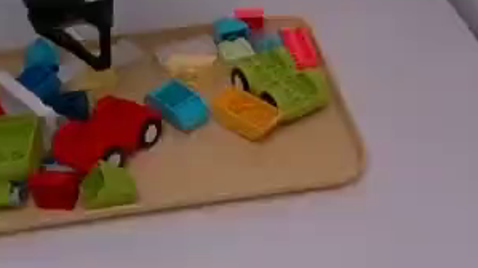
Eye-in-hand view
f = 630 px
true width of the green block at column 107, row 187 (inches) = 1.8
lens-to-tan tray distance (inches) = 21.7
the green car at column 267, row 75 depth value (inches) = 23.9
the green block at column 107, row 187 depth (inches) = 19.7
